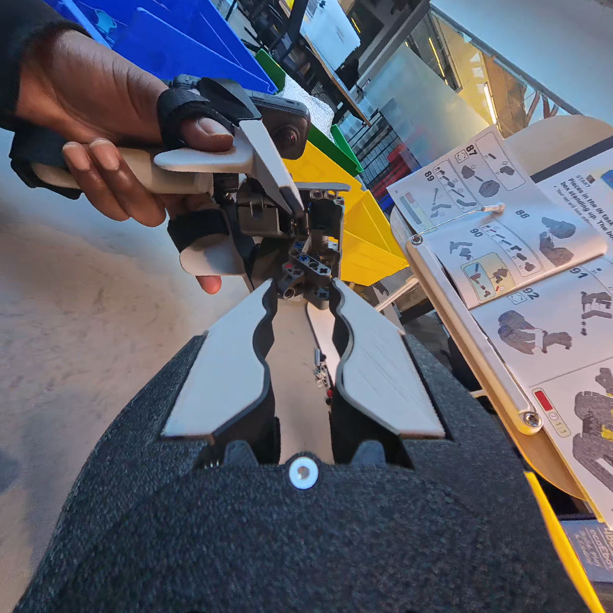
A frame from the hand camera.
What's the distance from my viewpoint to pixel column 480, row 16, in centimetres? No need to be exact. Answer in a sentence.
From where the picture was taken, pixel column 480, row 16 is about 388 centimetres away.
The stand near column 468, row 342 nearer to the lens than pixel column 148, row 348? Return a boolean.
False
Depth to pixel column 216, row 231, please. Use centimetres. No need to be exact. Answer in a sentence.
Measured from the camera, pixel column 216, row 231 is 20 centimetres away.
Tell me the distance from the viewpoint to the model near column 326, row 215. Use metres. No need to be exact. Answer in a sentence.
The z-distance from the camera to the model near column 326, row 215 is 0.14 metres.
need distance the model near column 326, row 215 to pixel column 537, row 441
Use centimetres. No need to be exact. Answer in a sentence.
Measured point to point, the model near column 326, row 215 and pixel column 537, row 441 are 26 centimetres apart.
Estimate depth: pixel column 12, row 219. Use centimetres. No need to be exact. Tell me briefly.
The depth of pixel column 12, row 219 is 18 centimetres.
